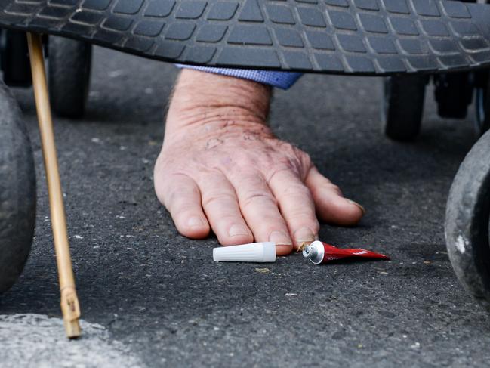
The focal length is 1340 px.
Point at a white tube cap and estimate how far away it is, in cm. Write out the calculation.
Pixel: (246, 253)
Edges: (213, 255), (275, 252)
Apparent size = √((275 - 213)² + (255 - 252)²) = 62 px
Real size ≈ 4.5 cm
Depth = focal length · real size / apparent size = 1340 · 4.5 / 62 = 97.3 cm
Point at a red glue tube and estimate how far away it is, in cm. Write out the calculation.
Pixel: (336, 253)
Edges: (303, 252), (389, 257)
Apparent size = √((389 - 303)² + (257 - 252)²) = 86 px
Real size ≈ 6.3 cm
Depth = focal length · real size / apparent size = 1340 · 6.3 / 86 = 98.2 cm
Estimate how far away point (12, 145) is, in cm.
81.5
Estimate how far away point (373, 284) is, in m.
0.947
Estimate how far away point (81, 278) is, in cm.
92.7
